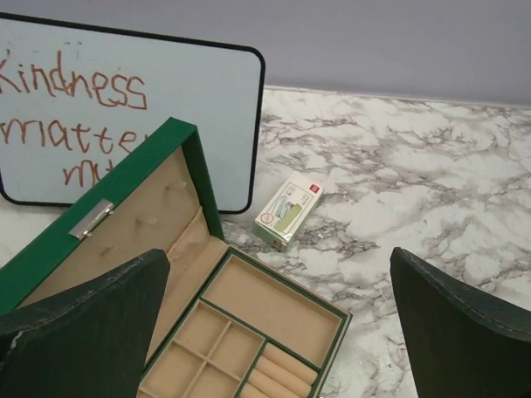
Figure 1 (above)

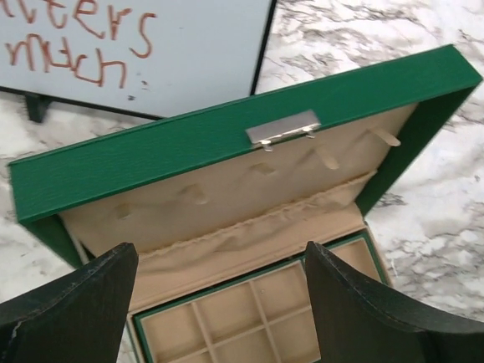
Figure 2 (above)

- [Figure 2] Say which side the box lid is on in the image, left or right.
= right
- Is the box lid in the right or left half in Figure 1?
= left
